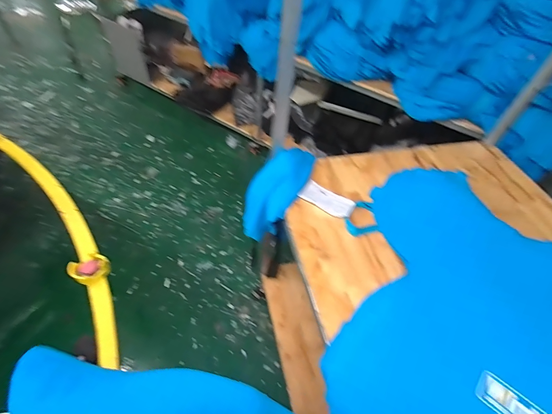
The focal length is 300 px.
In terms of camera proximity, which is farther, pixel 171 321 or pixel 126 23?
pixel 126 23

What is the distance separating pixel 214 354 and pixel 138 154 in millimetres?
1429

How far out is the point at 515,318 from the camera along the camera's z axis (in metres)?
0.618

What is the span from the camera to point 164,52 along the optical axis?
2440 mm

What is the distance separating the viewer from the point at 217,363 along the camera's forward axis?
49.37 inches

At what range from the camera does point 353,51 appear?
50.63 inches

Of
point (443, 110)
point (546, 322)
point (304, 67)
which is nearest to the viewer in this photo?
point (546, 322)

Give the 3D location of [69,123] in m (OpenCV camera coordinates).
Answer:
(-1.517, -0.617, 2.173)

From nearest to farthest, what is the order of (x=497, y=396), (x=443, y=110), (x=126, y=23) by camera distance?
(x=497, y=396) → (x=443, y=110) → (x=126, y=23)

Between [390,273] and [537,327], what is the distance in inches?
11.37

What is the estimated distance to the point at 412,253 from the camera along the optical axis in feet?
2.274

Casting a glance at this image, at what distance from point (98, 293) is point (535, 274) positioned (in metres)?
1.024

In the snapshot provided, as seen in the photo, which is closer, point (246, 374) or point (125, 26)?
point (246, 374)

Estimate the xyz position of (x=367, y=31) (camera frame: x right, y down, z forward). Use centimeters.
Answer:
(36.3, -69.6, 117.2)

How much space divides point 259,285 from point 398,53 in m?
1.184

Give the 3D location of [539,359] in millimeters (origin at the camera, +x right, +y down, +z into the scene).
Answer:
(510, 295, 572)

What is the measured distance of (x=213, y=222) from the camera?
171.8 centimetres

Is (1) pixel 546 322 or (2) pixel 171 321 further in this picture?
(2) pixel 171 321

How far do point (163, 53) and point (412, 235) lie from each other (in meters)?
2.523

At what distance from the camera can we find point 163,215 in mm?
1724

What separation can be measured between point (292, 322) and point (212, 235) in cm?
69.1

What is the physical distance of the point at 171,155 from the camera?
6.800 feet

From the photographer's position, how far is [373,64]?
1284 millimetres
